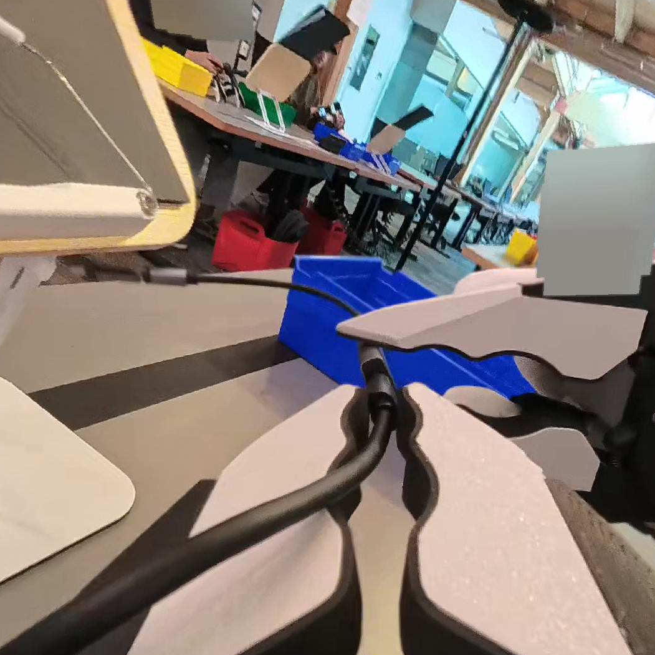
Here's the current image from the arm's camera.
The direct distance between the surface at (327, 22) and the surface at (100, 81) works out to 248 cm.
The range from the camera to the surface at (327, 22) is 252 cm.
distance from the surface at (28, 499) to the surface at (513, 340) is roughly 28 cm
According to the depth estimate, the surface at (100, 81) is 30 cm from the camera.
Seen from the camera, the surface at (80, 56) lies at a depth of 30 cm.
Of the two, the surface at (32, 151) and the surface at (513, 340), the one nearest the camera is the surface at (513, 340).
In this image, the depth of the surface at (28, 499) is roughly 29 cm.
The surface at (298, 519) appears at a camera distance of 8 cm.
